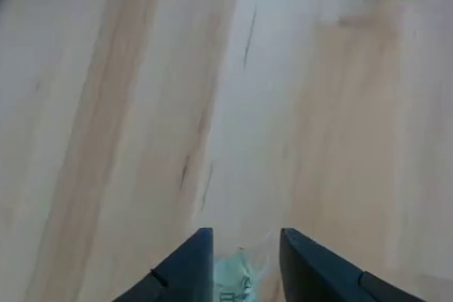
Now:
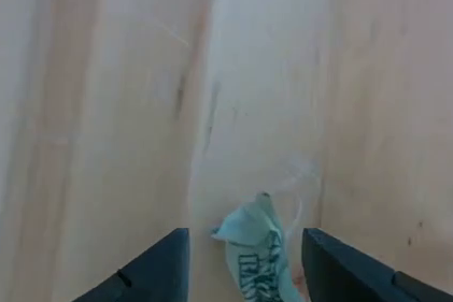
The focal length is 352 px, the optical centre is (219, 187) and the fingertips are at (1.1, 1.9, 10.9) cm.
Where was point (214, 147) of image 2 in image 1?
[207, 211]
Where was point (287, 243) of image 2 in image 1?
[256, 285]
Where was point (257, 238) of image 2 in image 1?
[234, 281]
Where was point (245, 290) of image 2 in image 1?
out of view
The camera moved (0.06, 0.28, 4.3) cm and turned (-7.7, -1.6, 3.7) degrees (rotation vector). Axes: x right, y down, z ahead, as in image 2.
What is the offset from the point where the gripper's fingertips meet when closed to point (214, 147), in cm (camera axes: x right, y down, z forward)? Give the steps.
Match in image 1: (207, 211)
Lens distortion: small
Corrected for the turn = (207, 211) rotated by (7.7, 1.6, -3.7) degrees = (217, 164)
Parallax in y = 164 - 147 = 17 px
Pixels from centre = 164 - 187 = -23 px
Depth = (focal length * move down - pixels from centre * move ahead) / parallax = (352 * 0.28 - (-23) * 4.3) / 17 = (98.56 - (-98.9)) / 17 = 197.46 / 17 = 11.6 cm
Right of the camera = (x - centre x) * depth / focal length = (214 - 219) * 11.6 / 352 = -0.2 cm
Down from the camera = (y - centre y) * depth / focal length = (147 - 187) * 11.6 / 352 = -1.3 cm
From the fingertips = (right, down, depth) - fingertips = (-0.2, -1.3, 11.6) - (1.1, 1.9, 10.9) = (-1.3, -3.2, 0.7) cm
If I closed now, would that point be between the fingertips? no
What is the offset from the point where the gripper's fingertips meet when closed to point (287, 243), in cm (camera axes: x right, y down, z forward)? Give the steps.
Match in image 1: (256, 285)
Lens distortion: small
Corrected for the turn = (256, 285) rotated by (7.7, 1.6, -3.7) degrees = (269, 233)
Parallax in x = 269 - 287 = -18 px
Pixels from centre = 269 - 219 = 50 px
Depth = (focal length * move right - pixels from centre * move ahead) / parallax = (352 * 0.06 - 50 * 4.3) / (-18) = (21.12 - 215) / (-18) = -193.88 / (-18) = 10.8 cm
Right of the camera = (x - centre x) * depth / focal length = (287 - 219) * 10.8 / 352 = 2.1 cm
Down from the camera = (y - centre y) * depth / focal length = (243 - 187) * 10.8 / 352 = 1.7 cm
From the fingertips = (right, down, depth) - fingertips = (2.1, 1.7, 10.8) - (1.1, 1.9, 10.9) = (1.0, -0.2, -0.1) cm
If I closed now, would that point be between the fingertips? yes
